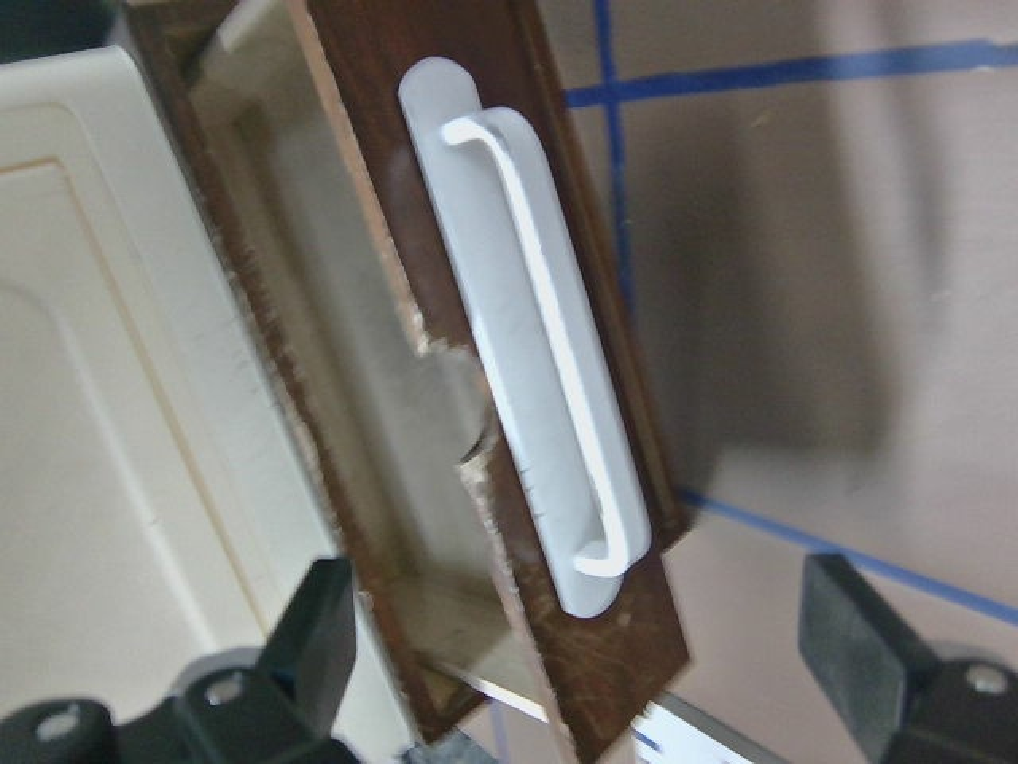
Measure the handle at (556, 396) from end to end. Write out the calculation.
True size ≈ 19.7 cm
Opposite edges: (452, 62), (616, 588)
Apparent size = √((616 − 452)² + (588 − 62)²) = 551 px
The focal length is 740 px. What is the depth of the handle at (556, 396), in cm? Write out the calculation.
Depth = focal length × true size ÷ apparent size = 740 × 19.7 ÷ 551 = 26.5 cm
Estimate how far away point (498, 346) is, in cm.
25.3
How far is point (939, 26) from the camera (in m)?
0.264
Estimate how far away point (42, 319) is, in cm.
26.2
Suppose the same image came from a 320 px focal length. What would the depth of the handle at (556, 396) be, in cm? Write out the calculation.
Depth = focal length × true size ÷ apparent size = 320 × 19.7 ÷ 551 = 11.4 cm
